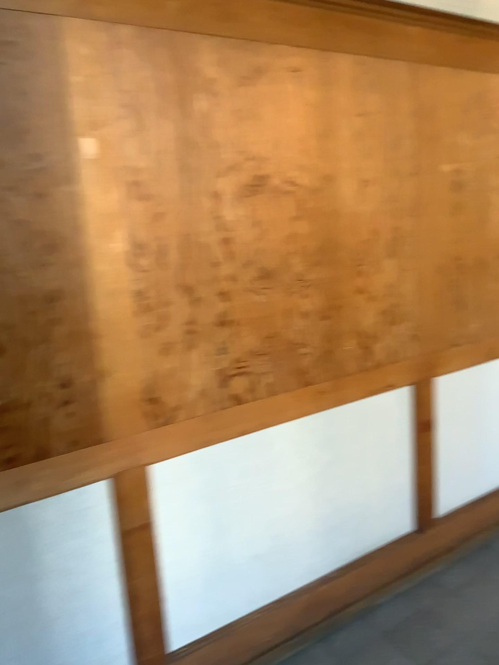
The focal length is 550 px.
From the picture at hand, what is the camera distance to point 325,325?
1952 mm

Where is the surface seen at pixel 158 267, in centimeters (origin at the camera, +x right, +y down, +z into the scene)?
(-26, -16, 158)

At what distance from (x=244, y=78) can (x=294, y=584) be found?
1759 mm

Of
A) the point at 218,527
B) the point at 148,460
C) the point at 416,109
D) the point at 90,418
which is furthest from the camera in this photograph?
the point at 416,109

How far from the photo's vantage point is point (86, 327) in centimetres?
148

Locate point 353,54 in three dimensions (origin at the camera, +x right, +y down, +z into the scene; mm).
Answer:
(356, -917, 1875)

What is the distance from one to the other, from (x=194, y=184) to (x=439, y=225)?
3.62 ft

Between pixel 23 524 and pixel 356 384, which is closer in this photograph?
pixel 23 524

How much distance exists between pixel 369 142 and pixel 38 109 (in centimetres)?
113

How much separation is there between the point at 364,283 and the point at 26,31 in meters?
1.31

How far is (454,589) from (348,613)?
478mm

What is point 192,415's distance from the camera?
5.61 feet

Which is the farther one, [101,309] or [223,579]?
[223,579]

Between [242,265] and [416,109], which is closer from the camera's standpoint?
[242,265]

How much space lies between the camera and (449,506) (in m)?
2.54

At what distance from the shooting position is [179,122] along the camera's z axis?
1.56 meters

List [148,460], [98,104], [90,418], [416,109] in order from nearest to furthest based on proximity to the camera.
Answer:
[98,104], [90,418], [148,460], [416,109]

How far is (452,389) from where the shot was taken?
245 centimetres

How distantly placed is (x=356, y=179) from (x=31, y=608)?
1.67 m

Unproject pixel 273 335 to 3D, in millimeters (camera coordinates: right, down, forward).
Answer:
(81, 33, 1834)

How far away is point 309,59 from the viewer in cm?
178

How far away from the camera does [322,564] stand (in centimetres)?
212

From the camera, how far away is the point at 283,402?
1.89m
